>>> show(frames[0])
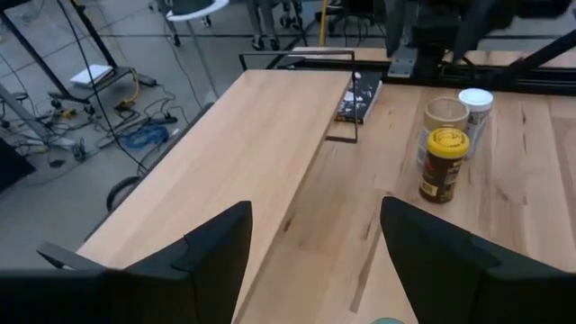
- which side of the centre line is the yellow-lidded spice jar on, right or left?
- Right
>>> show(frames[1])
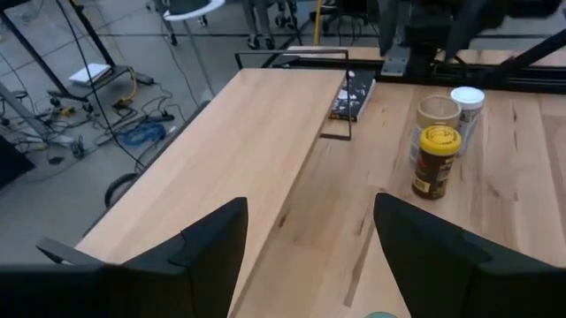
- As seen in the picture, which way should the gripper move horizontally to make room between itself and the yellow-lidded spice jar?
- Left
